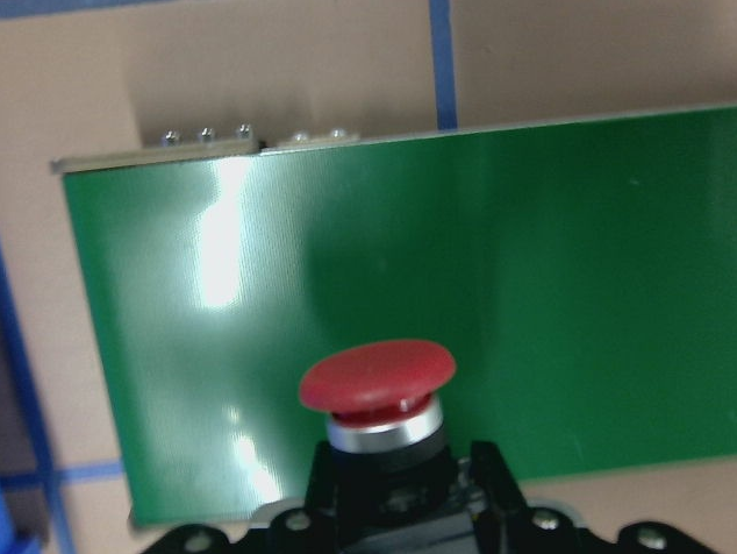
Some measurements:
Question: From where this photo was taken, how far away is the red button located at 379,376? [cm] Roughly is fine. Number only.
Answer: 14

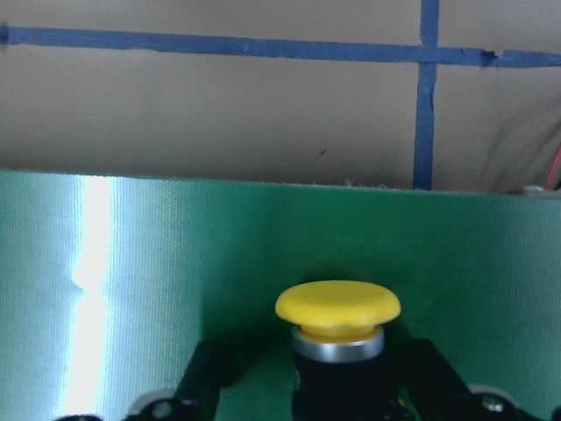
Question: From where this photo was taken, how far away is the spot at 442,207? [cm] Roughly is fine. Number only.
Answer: 15

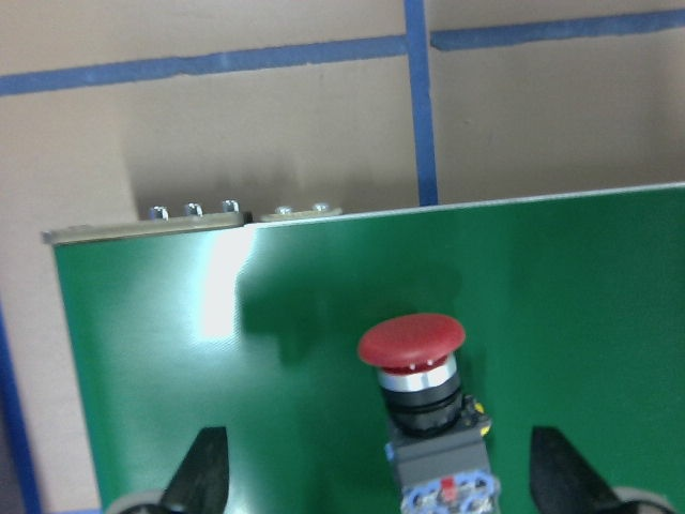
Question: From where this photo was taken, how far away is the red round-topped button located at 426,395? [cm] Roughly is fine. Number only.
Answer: 19

